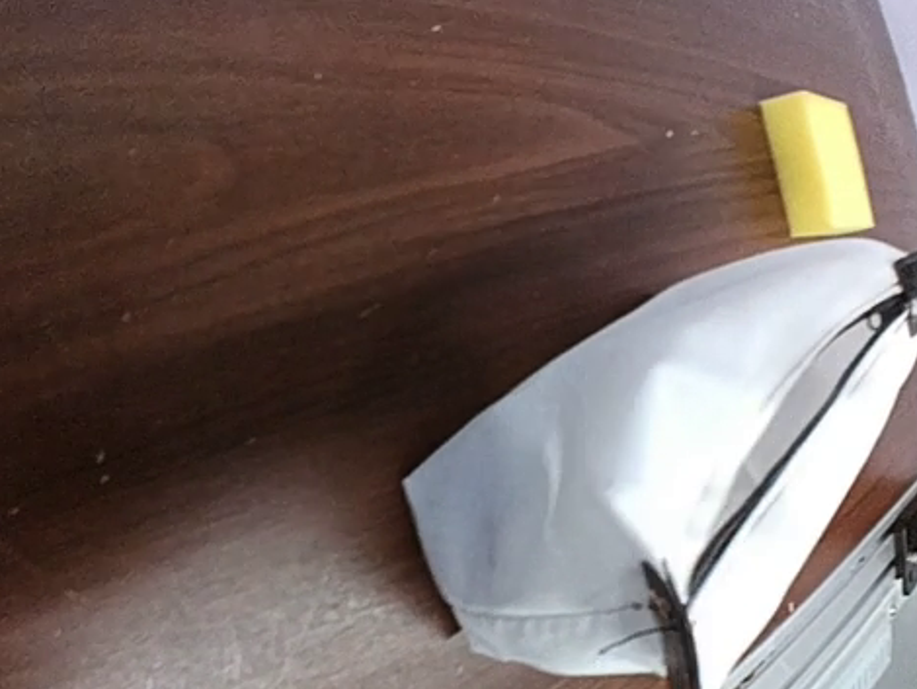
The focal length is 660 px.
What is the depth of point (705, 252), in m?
0.307
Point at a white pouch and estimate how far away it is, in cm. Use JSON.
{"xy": [617, 459], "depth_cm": 13.9}
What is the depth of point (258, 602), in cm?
17.6
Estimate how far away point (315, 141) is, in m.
0.185
